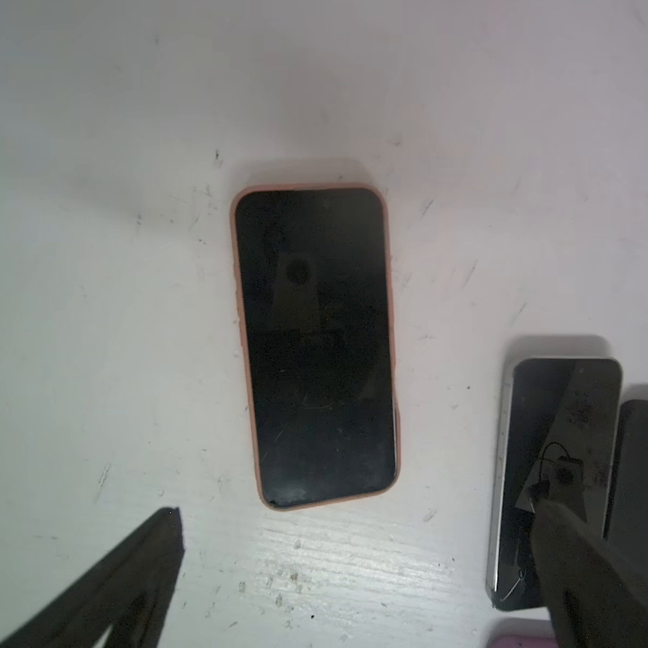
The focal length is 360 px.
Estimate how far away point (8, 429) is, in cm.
16.8
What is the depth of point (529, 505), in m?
0.214
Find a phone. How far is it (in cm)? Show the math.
Location: (311, 235)
Edge pixels: (307, 185), (327, 501)
Size in pixels = sqrt((327 - 307)^2 + (501 - 185)^2) = 317 px
Physical size ≈ 14.9 cm
Depth = focal length * physical size / size in pixels = 360 * 14.9 / 317 = 16.9 cm
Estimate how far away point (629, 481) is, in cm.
22.8
